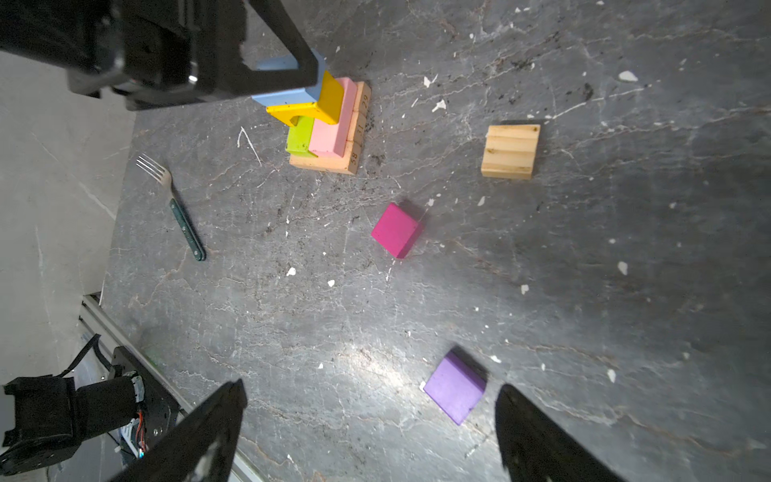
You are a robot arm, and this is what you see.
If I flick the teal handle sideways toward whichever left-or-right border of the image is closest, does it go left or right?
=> Left
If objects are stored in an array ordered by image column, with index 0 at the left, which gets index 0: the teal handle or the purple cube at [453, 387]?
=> The teal handle
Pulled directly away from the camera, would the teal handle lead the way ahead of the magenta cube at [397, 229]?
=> Yes
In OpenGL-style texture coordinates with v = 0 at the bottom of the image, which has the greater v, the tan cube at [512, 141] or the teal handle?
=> The tan cube
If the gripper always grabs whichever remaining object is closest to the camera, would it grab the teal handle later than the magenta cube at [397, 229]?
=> Yes
